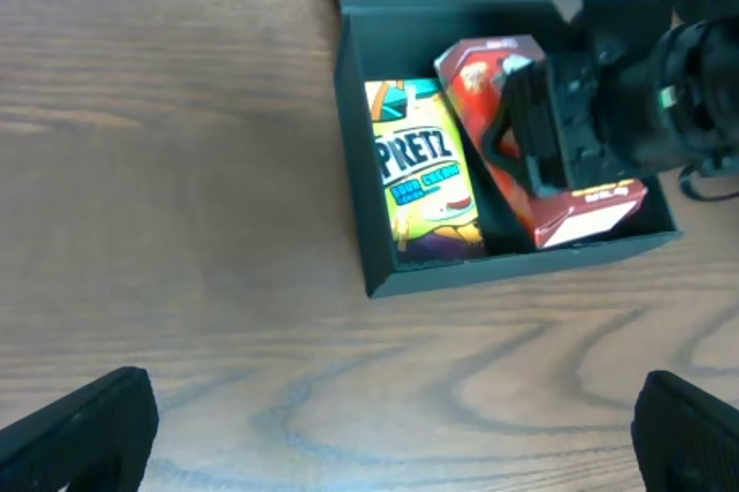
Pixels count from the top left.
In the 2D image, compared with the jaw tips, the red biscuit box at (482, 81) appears higher.
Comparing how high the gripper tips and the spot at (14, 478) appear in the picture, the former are higher.
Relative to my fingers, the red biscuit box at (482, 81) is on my right.
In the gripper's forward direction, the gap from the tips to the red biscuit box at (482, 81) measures 28.1 centimetres.
